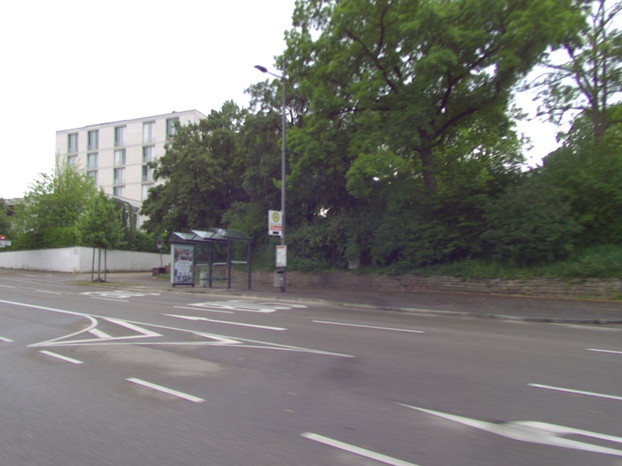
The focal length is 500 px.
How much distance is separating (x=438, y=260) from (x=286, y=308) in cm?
1081

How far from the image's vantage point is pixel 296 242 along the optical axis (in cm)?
2810

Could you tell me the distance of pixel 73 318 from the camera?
43.7ft

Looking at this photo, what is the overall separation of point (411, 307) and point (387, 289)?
8.44 metres

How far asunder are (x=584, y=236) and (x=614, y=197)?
5.73 feet

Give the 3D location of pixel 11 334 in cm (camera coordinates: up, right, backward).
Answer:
(-211, -641, -1013)

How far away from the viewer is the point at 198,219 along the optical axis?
36177 millimetres

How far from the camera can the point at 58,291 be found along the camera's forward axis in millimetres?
24961

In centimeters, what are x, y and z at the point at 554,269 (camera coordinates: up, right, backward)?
(-131, 888, -1918)

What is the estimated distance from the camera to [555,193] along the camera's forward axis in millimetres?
19808

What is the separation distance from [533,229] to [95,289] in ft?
70.7

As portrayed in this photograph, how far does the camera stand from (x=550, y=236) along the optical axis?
760 inches

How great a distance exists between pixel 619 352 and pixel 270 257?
2196 cm

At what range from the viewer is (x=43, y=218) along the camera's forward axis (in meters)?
46.9

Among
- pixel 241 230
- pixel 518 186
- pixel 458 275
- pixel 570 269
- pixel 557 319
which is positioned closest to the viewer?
pixel 557 319

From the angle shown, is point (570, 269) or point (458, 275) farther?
point (458, 275)

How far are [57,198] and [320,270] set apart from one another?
31840 mm

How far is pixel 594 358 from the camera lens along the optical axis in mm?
7898

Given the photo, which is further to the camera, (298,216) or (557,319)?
(298,216)

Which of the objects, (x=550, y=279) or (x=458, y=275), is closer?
(x=550, y=279)

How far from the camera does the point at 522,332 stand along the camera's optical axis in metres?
10.6

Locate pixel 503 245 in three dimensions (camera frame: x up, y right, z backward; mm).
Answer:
(-578, 8832, -23984)

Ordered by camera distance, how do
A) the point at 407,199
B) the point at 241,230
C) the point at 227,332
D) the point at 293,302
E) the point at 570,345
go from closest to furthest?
the point at 570,345 → the point at 227,332 → the point at 293,302 → the point at 407,199 → the point at 241,230
